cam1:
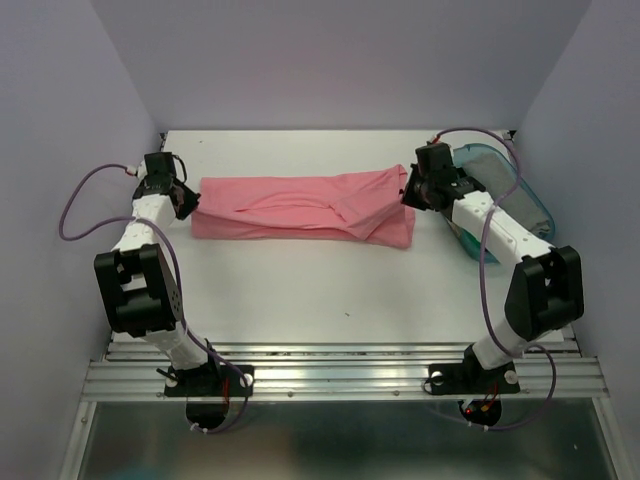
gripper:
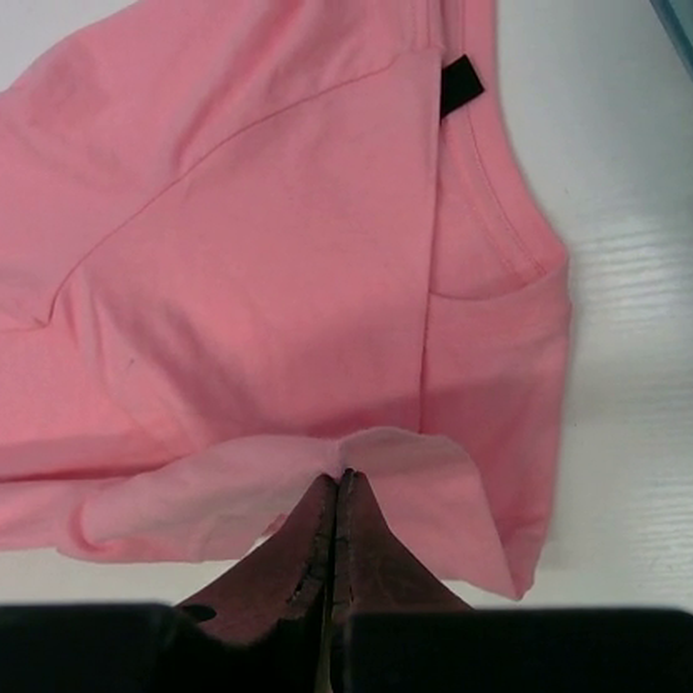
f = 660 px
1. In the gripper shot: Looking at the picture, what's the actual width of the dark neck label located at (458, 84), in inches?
The span of the dark neck label located at (458, 84) from edge to edge is 0.6 in.
